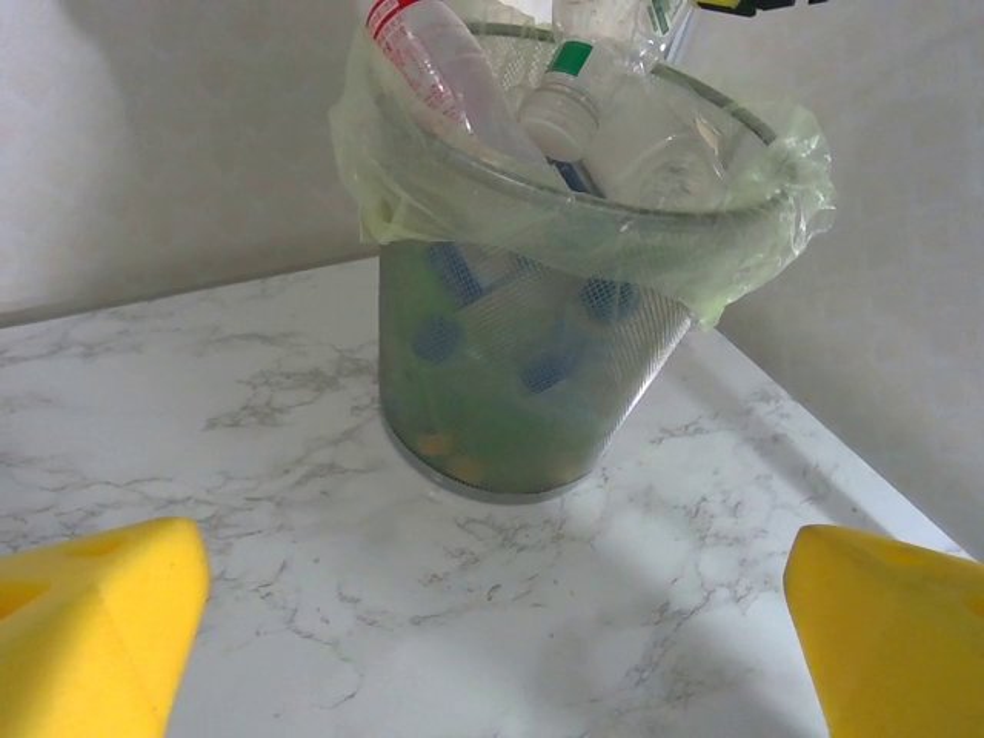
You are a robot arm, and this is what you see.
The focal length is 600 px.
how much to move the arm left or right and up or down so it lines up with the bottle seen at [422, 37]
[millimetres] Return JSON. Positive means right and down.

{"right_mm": -44, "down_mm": -68}

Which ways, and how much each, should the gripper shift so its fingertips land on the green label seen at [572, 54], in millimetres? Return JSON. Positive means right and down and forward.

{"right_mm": 41, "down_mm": -59, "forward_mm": 321}

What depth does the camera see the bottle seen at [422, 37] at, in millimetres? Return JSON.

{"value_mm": 328}

